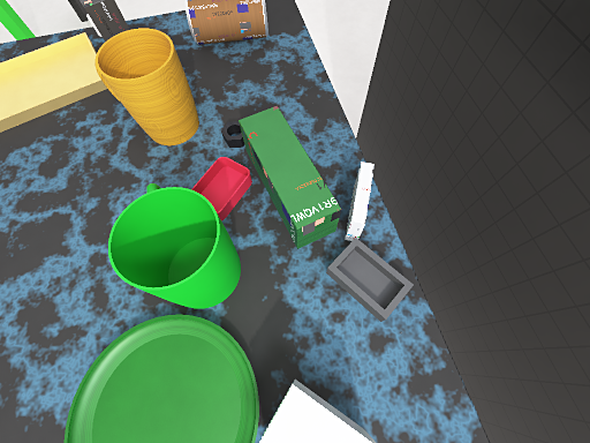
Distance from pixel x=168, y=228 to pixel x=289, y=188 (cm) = 13.6 centimetres
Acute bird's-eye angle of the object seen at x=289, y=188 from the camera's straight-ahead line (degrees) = 24 deg
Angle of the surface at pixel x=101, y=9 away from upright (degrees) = 0 deg
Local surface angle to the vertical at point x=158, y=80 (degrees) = 0 deg
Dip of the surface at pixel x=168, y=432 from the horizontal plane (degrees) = 0 deg
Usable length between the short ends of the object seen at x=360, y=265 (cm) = 6.5 centimetres
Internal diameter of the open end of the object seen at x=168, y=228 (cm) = 8.7 centimetres
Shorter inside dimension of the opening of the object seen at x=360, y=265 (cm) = 3.5 centimetres
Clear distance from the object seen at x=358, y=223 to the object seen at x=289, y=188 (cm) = 1.2 centimetres
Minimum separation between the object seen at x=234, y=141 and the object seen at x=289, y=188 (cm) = 0.9 centimetres
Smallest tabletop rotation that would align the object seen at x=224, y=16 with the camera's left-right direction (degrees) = 8 deg
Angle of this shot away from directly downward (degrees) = 25 deg
